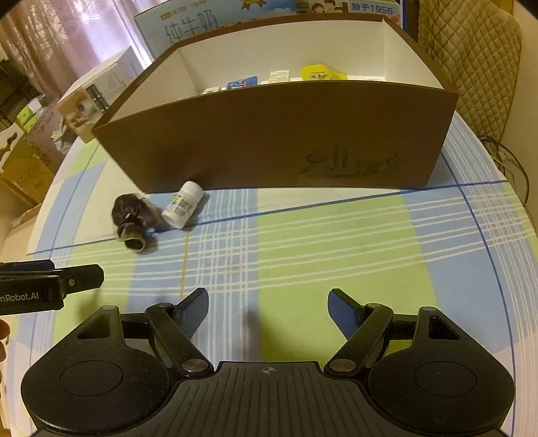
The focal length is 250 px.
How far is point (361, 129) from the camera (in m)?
0.186
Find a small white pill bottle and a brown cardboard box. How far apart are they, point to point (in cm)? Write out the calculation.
Small white pill bottle: at (182, 207), depth ~ 26.3 cm
Brown cardboard box: at (378, 129), depth ~ 18.2 cm
Offset across the image ~ 19.4 cm
Depth offset = 26.3 - 18.2 = 8.1 cm
Total distance = sqrt(offset across the image**2 + depth offset**2) = sqrt(19.4**2 + 8.1**2) = 21.0 cm
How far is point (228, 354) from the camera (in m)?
0.205
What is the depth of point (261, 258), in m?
0.243
